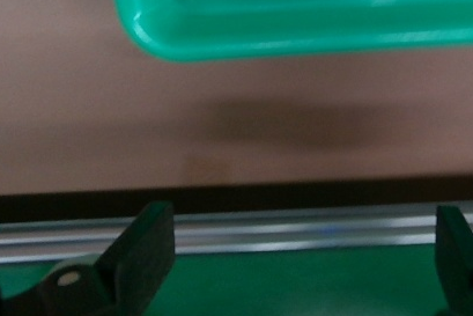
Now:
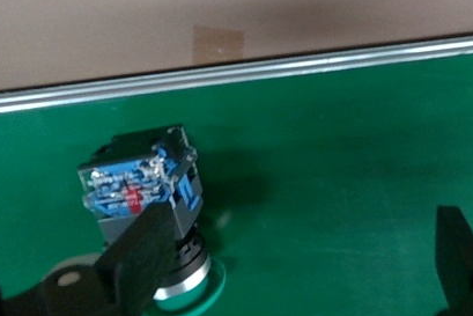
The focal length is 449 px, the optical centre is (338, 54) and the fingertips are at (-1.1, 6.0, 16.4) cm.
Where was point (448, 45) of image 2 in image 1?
[417, 222]
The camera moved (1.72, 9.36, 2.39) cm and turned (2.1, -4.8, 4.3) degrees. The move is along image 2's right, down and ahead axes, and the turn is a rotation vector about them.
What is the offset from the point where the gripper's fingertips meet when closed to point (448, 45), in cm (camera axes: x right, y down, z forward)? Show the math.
Same point in image 1: (417, 222)
Lens distortion: small
Without the rotation = (417, 222) rotated by (-2.1, 4.8, -4.3) degrees = (471, 237)
Parallax in y = 237 - 45 = 192 px
Pixels from centre = 237 - 54 = 183 px
Depth = (focal length · move down - pixels from centre · move ahead) / parallax = (449 · 9.36 - 183 · 2.39) / 192 = (4202.64 - 437.37) / 192 = 3765.27 / 192 = 19.6 cm
Right of the camera = (x - centre x) · depth / focal length = (448 - 338) · 19.6 / 449 = 4.8 cm
Down from the camera = (y - centre y) · depth / focal length = (45 - 54) · 19.6 / 449 = -0.4 cm
From the fingertips = (right, down, depth) - fingertips = (4.8, -0.4, 19.6) - (-1.1, 6.0, 16.4) = (5.9, -6.4, 3.2) cm
Would the fingertips close on that exact spot? no
